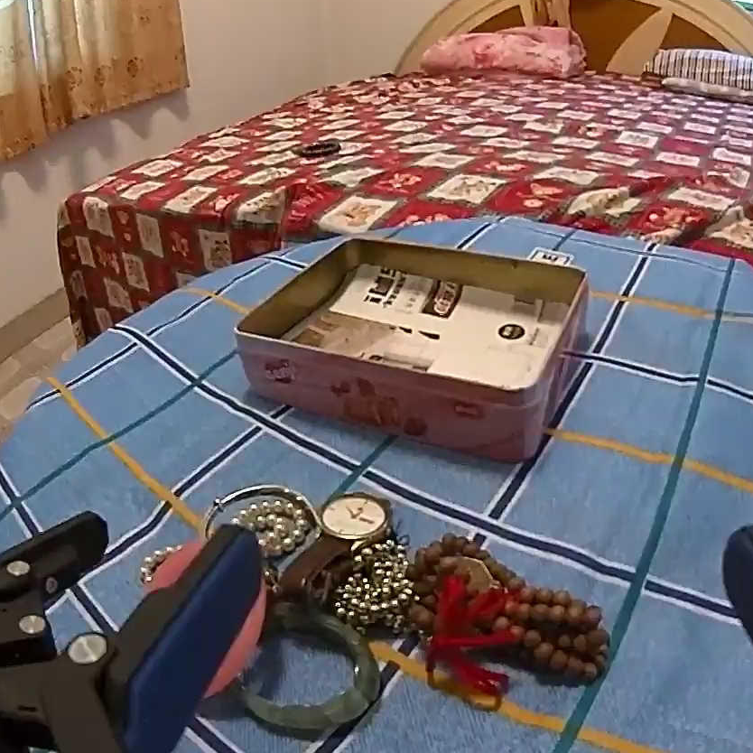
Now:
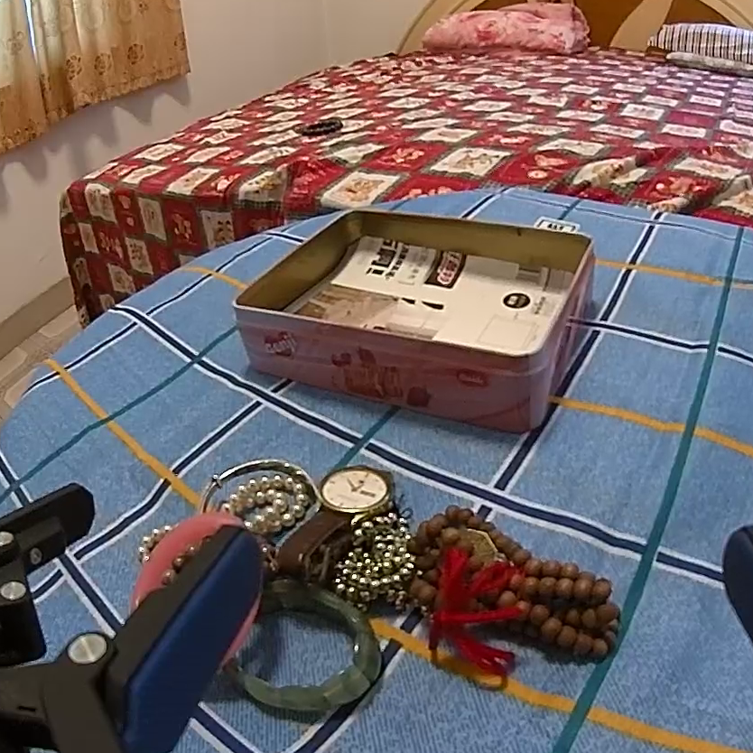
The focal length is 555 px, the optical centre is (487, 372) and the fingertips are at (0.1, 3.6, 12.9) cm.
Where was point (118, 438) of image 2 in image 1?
[120, 459]
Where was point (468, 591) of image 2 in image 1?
[465, 616]
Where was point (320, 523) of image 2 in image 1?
[320, 549]
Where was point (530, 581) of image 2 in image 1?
[524, 607]
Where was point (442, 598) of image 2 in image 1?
[440, 622]
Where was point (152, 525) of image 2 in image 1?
[154, 546]
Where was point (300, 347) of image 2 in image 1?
[299, 374]
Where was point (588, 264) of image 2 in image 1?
[582, 296]
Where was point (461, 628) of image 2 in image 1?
[458, 652]
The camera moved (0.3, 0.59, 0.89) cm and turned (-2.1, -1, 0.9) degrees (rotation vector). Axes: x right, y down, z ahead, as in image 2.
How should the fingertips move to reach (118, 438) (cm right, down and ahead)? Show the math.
Match in image 1: (120, 459)
Lens distortion: too large to triangulate
Depth by eye: about 27.5 cm
Right of the camera: about -22.0 cm
Down from the camera: about 3.9 cm
Offset = (right, down, depth) - fingertips = (-22.0, 3.9, 27.5) - (0.1, 3.6, 12.9) = (-22.1, 0.3, 14.6) cm
Between the fingers? no
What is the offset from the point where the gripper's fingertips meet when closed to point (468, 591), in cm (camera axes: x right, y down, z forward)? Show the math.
Match in image 1: (465, 616)
Lens distortion: too large to triangulate
Depth by eye: about 18.2 cm
Right of the camera: about -0.7 cm
Down from the camera: about 7.6 cm
Offset = (right, down, depth) - fingertips = (-0.7, 7.6, 18.2) - (0.1, 3.6, 12.9) = (-0.8, 4.0, 5.3) cm
Between the fingers? no
